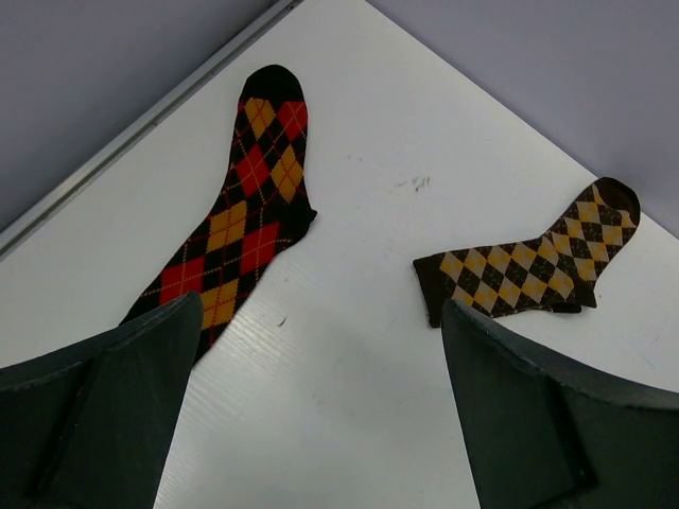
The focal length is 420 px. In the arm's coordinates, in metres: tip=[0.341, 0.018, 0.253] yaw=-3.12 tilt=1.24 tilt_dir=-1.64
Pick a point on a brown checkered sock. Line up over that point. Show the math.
Brown checkered sock: at (550, 273)
Spot straight below the gripper: (263, 365)
Gap right in the image ≈ 0.297 m
Gap up in the image ≈ 0.104 m
Image right, in the arm's axes = (cos(yaw), sin(yaw)) = (cos(-3.12), sin(-3.12)) = (-1.000, -0.022)
Image up, in the arm's axes = (-sin(yaw), cos(yaw)) = (0.022, -1.000)
Move = gap right × image right + gap up × image up = 0.297 × (-1.000, -0.022) + 0.104 × (0.022, -1.000) = (-0.295, -0.111) m
Target = tip + move = (0.341, 0.018) + (-0.295, -0.111) = (0.046, -0.093) m
Length of the move = √((-0.295)² + (-0.111)²) = 0.315 m
Lined up before moving (within 0.02 m)? 0.315 ≥ 0.02, so no
